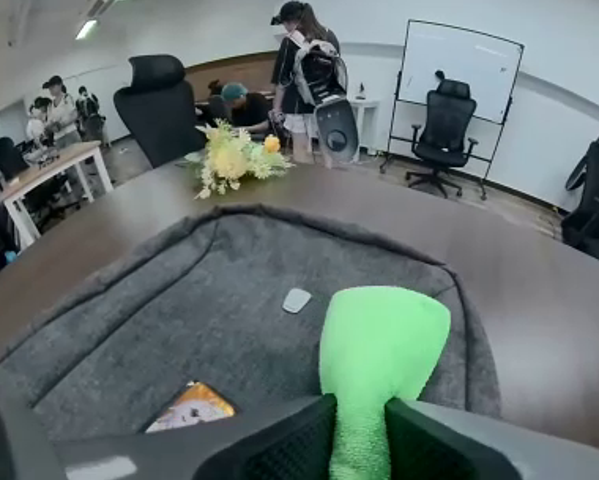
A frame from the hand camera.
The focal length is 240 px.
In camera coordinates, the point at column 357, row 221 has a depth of 12.8 inches.
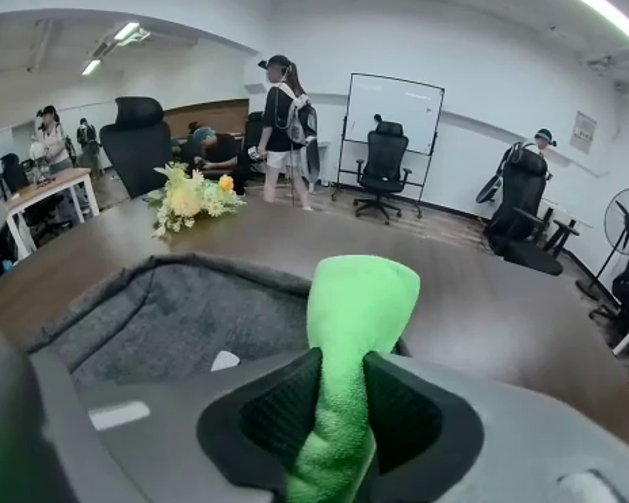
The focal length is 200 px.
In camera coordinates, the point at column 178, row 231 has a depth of 14.8 inches.
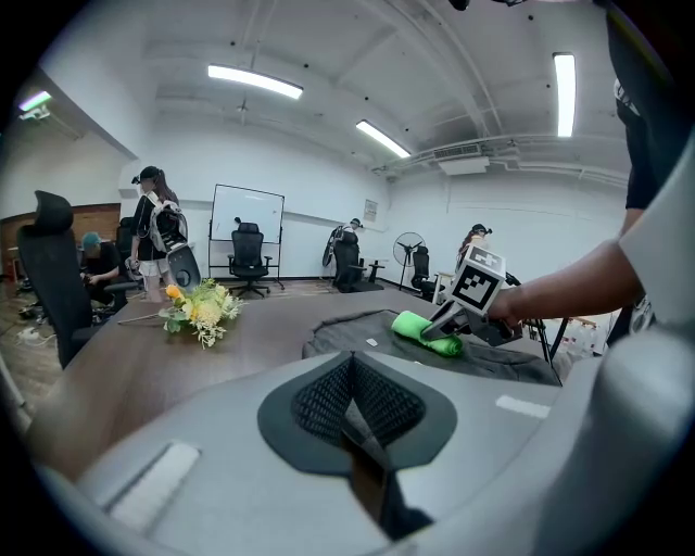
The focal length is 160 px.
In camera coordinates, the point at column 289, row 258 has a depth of 122.0 inches.
